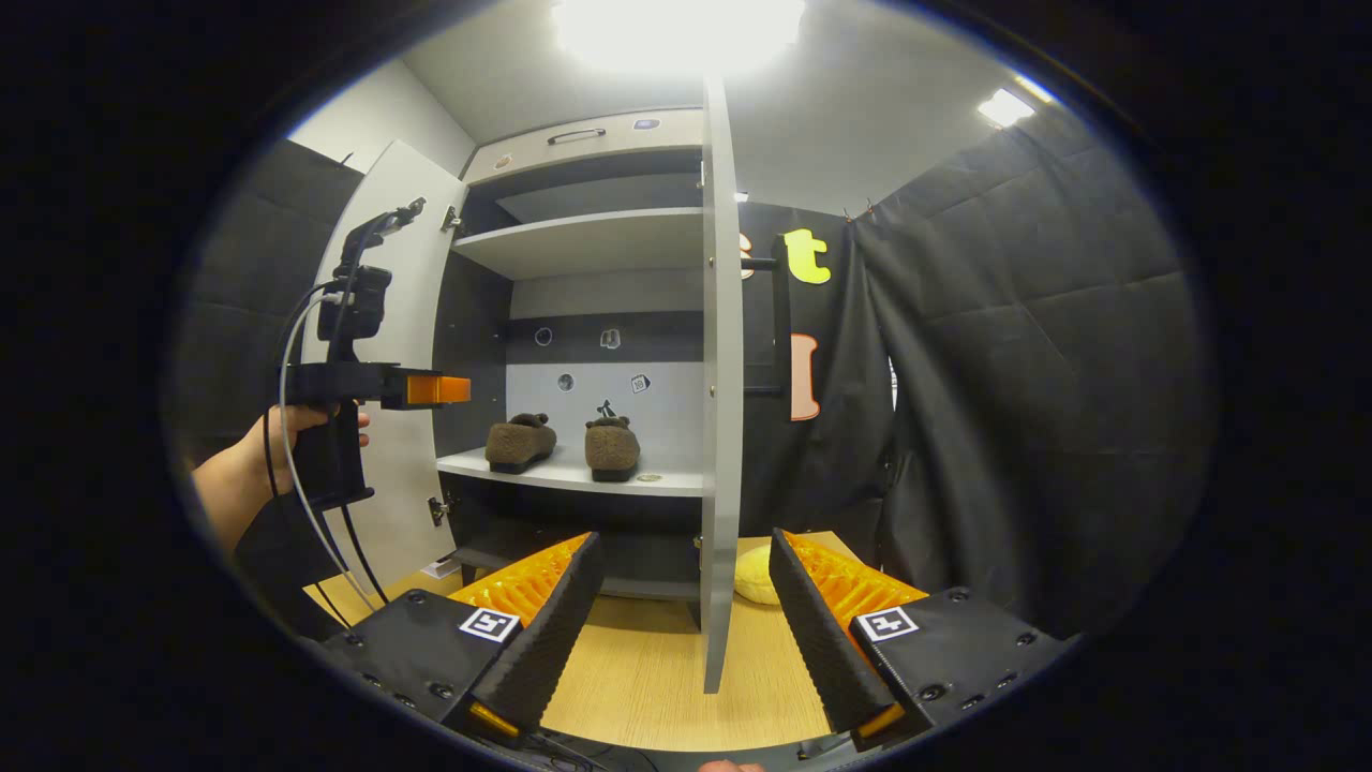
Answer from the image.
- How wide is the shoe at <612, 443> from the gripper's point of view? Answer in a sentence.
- For the shoe at <612, 443>, the width is 78 mm.
